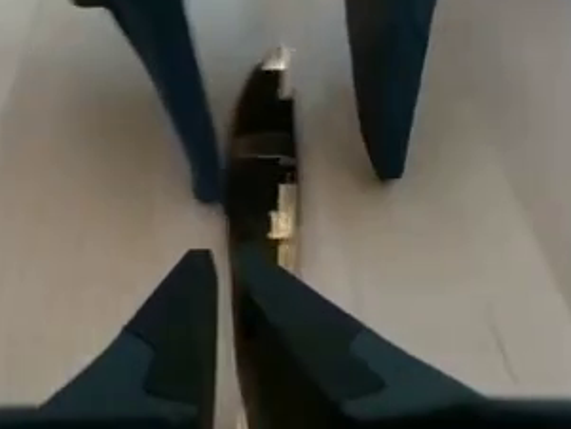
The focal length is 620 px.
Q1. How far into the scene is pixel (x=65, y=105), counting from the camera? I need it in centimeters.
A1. 18.1 cm.

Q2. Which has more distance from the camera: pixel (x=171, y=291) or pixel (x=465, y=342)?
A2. Pixel (x=465, y=342).

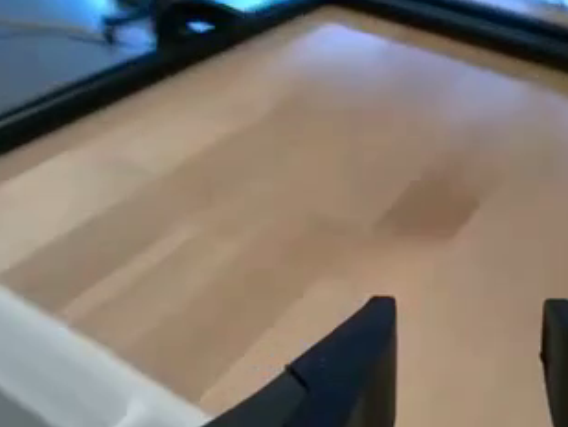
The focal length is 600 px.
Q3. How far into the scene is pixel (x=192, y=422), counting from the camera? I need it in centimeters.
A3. 21.0 cm.

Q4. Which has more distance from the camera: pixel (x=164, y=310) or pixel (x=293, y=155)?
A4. Pixel (x=293, y=155).

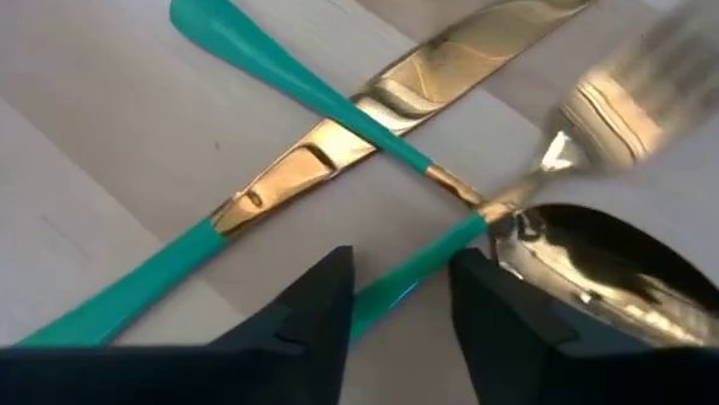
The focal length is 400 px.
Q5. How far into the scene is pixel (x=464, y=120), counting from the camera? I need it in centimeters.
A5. 9.9 cm.

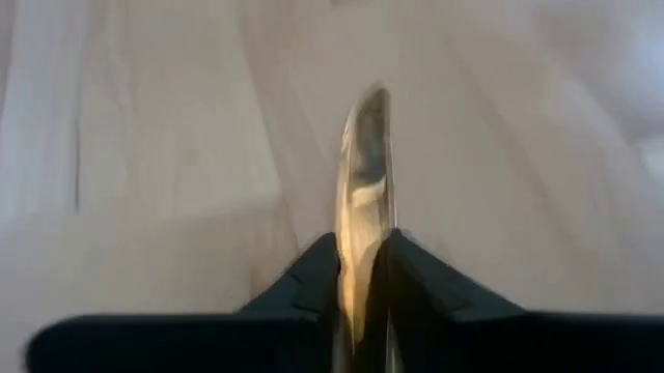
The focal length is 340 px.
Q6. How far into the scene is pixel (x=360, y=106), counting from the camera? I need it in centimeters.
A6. 12.6 cm.

